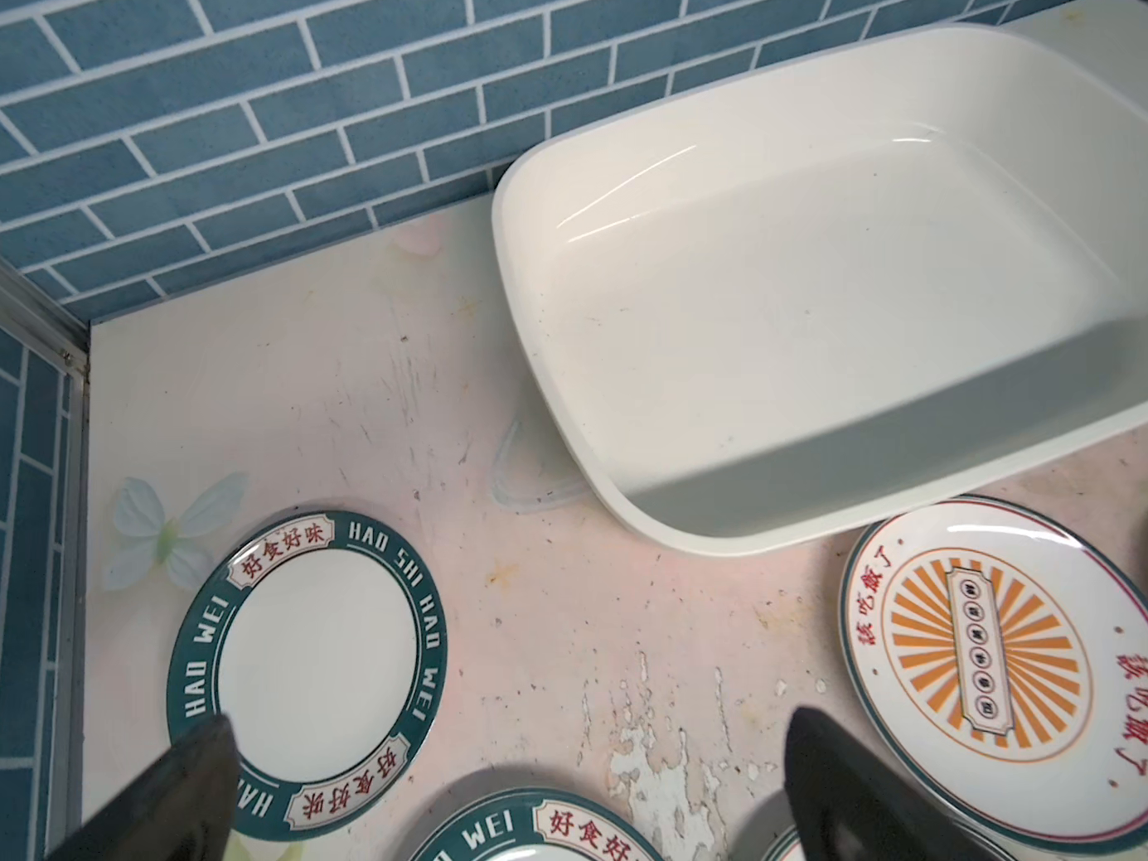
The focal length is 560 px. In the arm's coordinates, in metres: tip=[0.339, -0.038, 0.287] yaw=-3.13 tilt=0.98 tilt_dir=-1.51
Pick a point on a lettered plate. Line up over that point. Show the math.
Lettered plate: at (310, 645)
Spot straight below the gripper: (538, 747)
Error right in the image ≈ -0.147 m
Error up in the image ≈ 0.057 m
Image right, in the arm's axes = (cos(yaw), sin(yaw)) = (cos(-3.13), sin(-3.13)) = (-1.000, -0.012)
Image up, in the arm's axes = (-sin(yaw), cos(yaw)) = (0.012, -1.000)
Move = error right × image right + error up × image up = -0.147 × (-1.000, -0.012) + 0.057 × (0.012, -1.000) = (0.148, -0.055) m
Goal = tip + move = (0.339, -0.038) + (0.148, -0.055) = (0.487, -0.093) m
Distance to move = √(0.148² + (-0.055)²) = 0.158 m
Lined up to begin with (within 0.02 m)? 0.158 ≥ 0.02, so no
